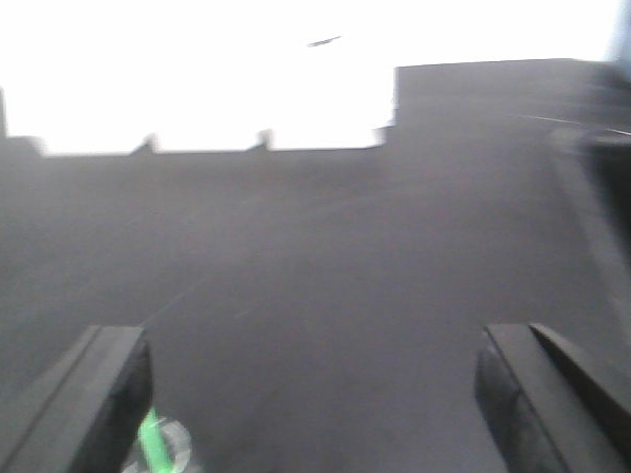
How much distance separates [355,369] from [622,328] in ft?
0.741

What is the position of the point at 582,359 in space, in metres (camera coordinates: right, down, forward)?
(0.048, 0.022, 0.095)

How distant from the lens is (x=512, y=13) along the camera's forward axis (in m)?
0.732

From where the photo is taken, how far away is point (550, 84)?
71.2 cm

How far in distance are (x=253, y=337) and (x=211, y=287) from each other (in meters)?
0.075

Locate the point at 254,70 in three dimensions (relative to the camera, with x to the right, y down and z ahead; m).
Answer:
(-0.072, -0.196, 0.610)

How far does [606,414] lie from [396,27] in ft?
2.499

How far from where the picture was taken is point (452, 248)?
521 millimetres

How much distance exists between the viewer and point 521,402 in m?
0.090

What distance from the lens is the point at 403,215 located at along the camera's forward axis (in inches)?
21.98

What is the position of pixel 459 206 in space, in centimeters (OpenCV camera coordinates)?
(15.4, -3.2, 56.2)

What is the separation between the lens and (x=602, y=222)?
0.531m

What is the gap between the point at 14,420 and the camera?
0.079 metres

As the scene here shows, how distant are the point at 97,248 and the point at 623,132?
2.030ft

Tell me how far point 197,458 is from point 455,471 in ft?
0.616

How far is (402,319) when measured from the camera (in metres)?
0.466

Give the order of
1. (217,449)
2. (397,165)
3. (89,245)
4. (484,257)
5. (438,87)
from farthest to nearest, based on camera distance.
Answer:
1. (438,87)
2. (397,165)
3. (89,245)
4. (484,257)
5. (217,449)

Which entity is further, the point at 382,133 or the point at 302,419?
the point at 382,133

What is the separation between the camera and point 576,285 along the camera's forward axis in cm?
47.9

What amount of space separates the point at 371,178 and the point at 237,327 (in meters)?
0.240

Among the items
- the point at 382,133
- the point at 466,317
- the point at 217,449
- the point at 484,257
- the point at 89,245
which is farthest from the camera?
the point at 382,133

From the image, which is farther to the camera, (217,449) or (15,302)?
(15,302)

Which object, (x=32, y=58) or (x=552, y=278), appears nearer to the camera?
(x=552, y=278)
